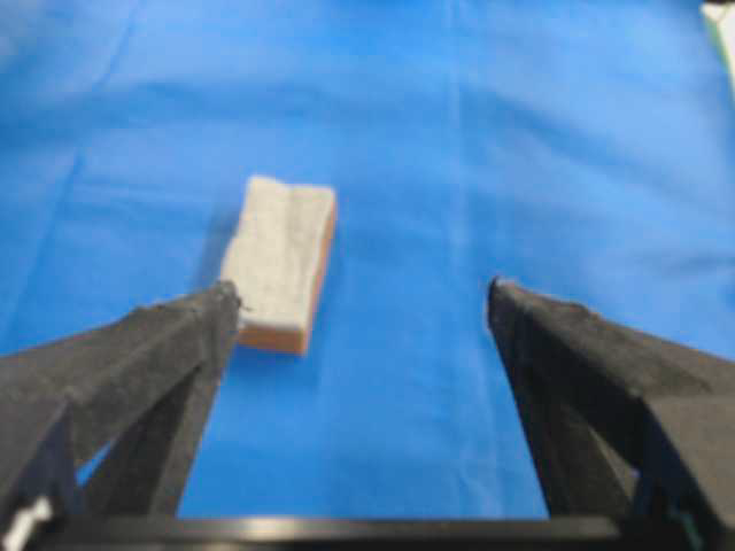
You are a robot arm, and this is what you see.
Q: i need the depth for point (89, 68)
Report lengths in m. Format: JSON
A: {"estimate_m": 0.58}
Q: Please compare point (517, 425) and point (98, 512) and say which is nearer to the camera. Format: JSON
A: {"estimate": "point (98, 512)"}
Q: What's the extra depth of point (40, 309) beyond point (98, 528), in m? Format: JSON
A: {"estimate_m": 0.33}
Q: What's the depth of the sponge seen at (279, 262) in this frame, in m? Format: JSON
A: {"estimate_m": 0.42}
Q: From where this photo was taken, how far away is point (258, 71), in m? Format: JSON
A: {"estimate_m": 0.60}
